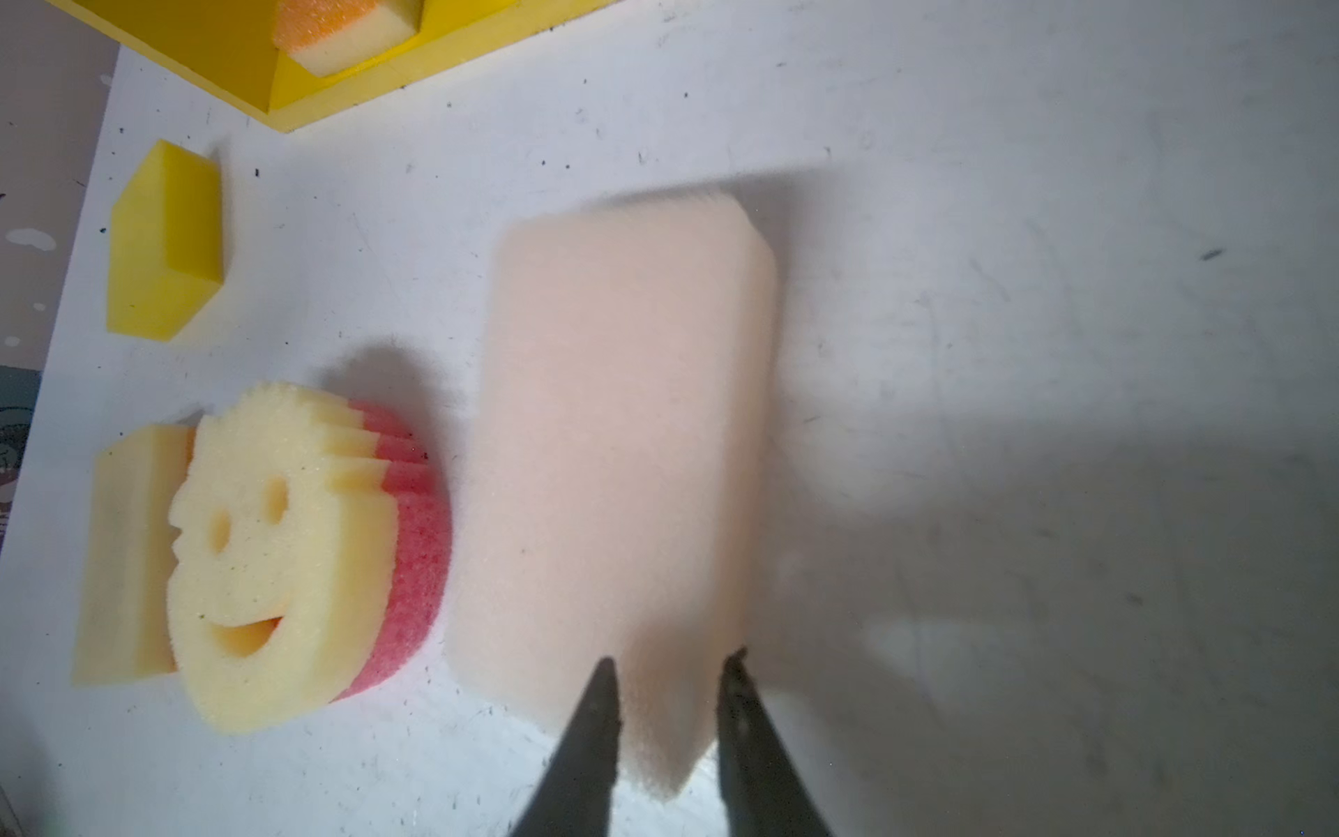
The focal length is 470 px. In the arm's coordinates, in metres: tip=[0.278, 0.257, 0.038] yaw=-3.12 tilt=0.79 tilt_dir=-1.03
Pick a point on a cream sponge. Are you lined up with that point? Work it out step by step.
Cream sponge: pixel (623, 434)
Going straight down, the gripper lands at: (662, 680)
Offset right in the picture ~ -0.009 m
Offset up in the picture ~ 0.047 m
Picture right, in the arm's axes = (cos(yaw), sin(yaw)) = (cos(-3.12), sin(-3.12)) = (-1.000, -0.022)
Picture up, in the arm's axes = (-sin(yaw), cos(yaw)) = (0.022, -1.000)
Move = offset right * picture right + offset up * picture up = -0.009 * (-1.000, -0.022) + 0.047 * (0.022, -1.000) = (0.010, -0.047) m
Target = tip + move = (0.278, 0.257) + (0.010, -0.047) = (0.288, 0.210) m
Distance to move = sqrt(0.010**2 + (-0.047)**2) = 0.048 m
Lined up (within 0.02 m)? 0.048 >= 0.02, so no
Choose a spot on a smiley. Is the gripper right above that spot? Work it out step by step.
Smiley: pixel (283, 559)
Going straight down, the gripper lands at: (662, 680)
Offset right in the picture ~ -0.122 m
Offset up in the picture ~ 0.019 m
Picture right, in the arm's axes = (cos(yaw), sin(yaw)) = (cos(-3.12), sin(-3.12)) = (-1.000, -0.022)
Picture up, in the arm's axes = (-sin(yaw), cos(yaw)) = (0.022, -1.000)
Move = offset right * picture right + offset up * picture up = -0.122 * (-1.000, -0.022) + 0.019 * (0.022, -1.000) = (0.122, -0.016) m
Target = tip + move = (0.278, 0.257) + (0.122, -0.016) = (0.400, 0.241) m
Distance to move = sqrt(0.122**2 + (-0.016)**2) = 0.123 m
Lined up (within 0.02 m)? 0.123 >= 0.02, so no
